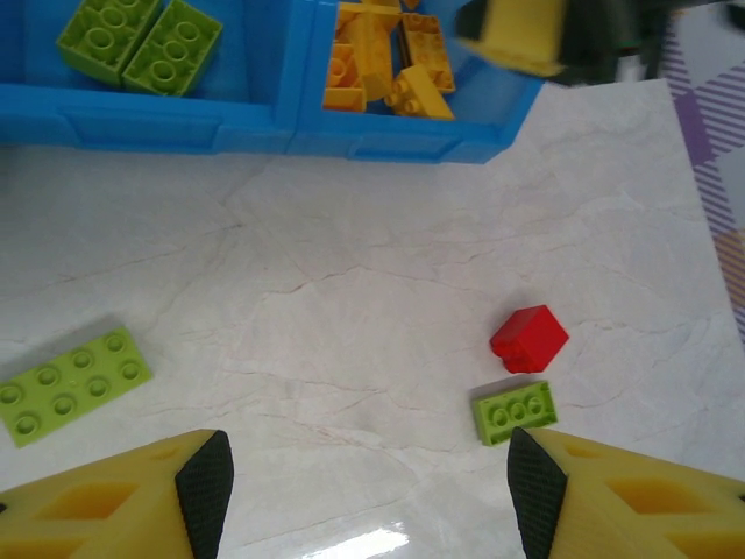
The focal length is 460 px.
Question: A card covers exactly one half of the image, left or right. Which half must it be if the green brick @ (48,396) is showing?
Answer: Right

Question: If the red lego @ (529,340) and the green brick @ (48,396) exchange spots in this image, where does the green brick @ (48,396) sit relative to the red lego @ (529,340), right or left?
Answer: Right

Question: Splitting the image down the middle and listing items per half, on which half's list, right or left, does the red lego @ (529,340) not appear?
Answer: Left

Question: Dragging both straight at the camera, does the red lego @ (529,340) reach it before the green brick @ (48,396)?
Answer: No

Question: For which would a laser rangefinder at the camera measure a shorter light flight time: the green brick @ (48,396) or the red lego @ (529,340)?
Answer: The green brick

